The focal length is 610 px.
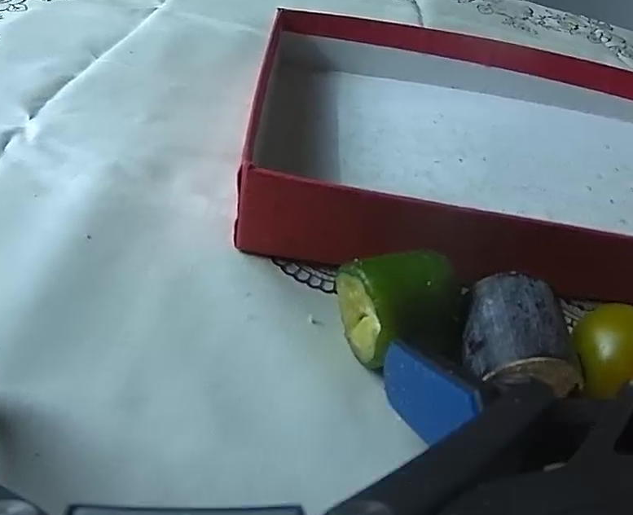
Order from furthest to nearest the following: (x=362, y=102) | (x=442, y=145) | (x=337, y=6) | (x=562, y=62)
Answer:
(x=337, y=6), (x=562, y=62), (x=362, y=102), (x=442, y=145)

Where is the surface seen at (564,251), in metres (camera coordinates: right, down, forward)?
(0.088, 0.000, 0.201)

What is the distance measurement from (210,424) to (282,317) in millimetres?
48

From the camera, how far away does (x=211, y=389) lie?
0.16 metres

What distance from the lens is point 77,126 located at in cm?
25.8

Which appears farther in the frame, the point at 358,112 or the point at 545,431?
the point at 358,112

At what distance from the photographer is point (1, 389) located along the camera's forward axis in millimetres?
147

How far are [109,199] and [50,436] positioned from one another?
10.8 cm

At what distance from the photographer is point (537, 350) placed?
15.5 centimetres

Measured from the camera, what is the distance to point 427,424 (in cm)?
12.8

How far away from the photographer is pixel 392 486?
7.2 centimetres

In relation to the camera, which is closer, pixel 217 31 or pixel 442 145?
pixel 442 145

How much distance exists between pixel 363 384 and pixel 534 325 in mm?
52

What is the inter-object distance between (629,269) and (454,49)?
19.3 centimetres

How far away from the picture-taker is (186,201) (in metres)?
0.23

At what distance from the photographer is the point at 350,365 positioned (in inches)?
7.09

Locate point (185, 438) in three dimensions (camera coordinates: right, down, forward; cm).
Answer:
(-3.2, 4.7, 14.9)

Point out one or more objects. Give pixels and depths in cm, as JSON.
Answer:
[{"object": "empty red box", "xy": [513, 169], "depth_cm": 29.0}, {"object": "matt cardboard box", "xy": [513, 242], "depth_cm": 19.9}]
